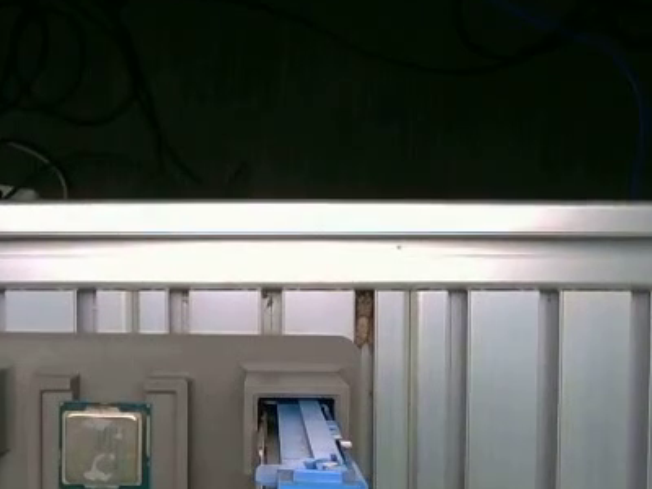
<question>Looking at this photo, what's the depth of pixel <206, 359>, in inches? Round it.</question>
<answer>10 inches</answer>
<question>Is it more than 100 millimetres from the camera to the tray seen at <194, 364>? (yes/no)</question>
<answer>Yes</answer>
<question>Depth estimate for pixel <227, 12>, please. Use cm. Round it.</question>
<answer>113 centimetres</answer>
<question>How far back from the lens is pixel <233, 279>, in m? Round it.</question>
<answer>0.28 metres</answer>
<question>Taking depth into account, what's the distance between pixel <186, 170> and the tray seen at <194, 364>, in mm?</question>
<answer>880 millimetres</answer>
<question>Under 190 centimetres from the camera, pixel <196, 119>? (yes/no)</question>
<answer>Yes</answer>
